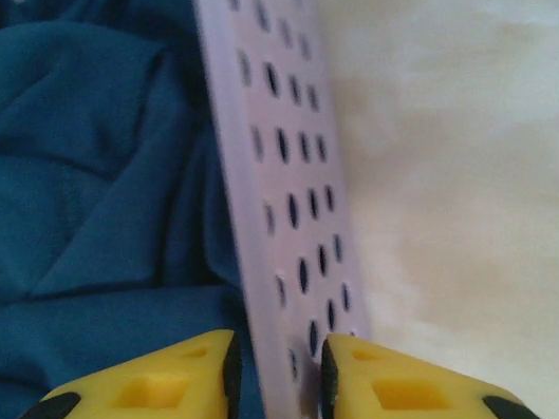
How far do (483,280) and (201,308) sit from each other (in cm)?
9.2

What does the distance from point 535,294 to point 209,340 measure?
97mm

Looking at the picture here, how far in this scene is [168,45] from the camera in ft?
0.496

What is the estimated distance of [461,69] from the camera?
0.123 metres

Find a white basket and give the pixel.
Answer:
(274, 155)

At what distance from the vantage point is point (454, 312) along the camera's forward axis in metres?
0.133

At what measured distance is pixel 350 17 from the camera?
0.135 m

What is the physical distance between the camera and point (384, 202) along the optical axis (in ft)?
0.452

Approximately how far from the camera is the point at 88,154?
15.7 cm

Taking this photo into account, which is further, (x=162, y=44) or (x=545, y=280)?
(x=162, y=44)

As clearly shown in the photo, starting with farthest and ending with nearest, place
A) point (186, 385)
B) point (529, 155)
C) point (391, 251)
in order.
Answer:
point (391, 251), point (529, 155), point (186, 385)

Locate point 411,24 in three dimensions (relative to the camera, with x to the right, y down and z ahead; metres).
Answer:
(0.041, -0.057, 0.127)

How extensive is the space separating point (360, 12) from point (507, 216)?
0.258 feet

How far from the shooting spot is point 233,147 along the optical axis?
78 millimetres

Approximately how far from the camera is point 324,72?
0.449ft

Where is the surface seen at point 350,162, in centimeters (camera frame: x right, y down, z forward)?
(2.4, -1.6, 14.1)

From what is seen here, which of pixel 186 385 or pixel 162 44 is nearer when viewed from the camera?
pixel 186 385

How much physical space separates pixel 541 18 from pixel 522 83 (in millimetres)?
18

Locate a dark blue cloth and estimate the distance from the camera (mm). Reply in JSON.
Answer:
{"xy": [73, 176], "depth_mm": 157}
